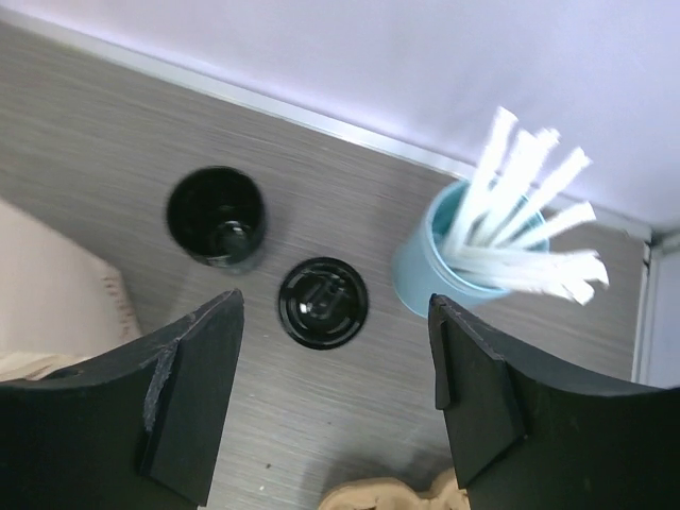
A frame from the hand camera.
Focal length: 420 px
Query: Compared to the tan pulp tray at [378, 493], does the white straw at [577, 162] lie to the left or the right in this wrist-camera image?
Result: right
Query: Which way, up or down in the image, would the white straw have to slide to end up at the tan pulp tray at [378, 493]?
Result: down
